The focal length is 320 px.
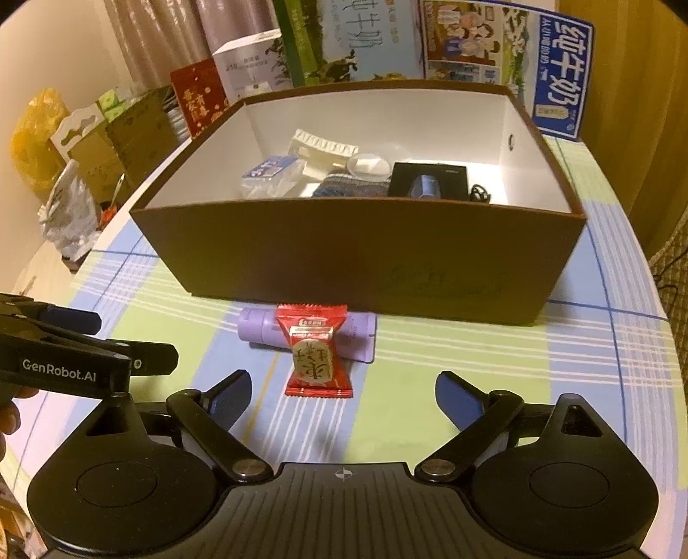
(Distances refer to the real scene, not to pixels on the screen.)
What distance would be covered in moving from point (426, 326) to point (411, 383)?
51mm

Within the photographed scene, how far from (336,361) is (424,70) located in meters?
0.47

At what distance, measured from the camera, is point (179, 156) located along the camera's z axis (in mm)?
274

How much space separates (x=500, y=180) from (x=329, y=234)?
27.2 centimetres

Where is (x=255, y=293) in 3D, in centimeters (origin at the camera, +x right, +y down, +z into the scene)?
(-7.8, -0.4, 28.0)

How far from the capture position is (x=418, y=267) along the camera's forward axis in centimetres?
20.9

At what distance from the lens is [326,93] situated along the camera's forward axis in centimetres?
33.6

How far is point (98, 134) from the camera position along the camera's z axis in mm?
776

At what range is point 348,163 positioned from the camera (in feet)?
1.15

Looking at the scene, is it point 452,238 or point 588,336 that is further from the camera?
point 588,336

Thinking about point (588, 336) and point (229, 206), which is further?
point (588, 336)

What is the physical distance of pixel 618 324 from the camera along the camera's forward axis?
0.22 metres

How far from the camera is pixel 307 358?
21.2 centimetres

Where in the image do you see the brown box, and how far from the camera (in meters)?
(357, 266), 0.222 meters

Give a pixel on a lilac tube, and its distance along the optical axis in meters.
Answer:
(258,327), 0.249 meters

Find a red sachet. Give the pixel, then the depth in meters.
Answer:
(316, 350), 0.207 meters

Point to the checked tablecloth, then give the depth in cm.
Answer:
(430,357), 23.9 cm

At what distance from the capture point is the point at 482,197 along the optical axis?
0.978ft

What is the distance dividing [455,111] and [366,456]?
0.37 metres

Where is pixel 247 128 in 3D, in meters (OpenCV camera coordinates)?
(-0.130, -0.231, 0.383)

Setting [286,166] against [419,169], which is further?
[286,166]
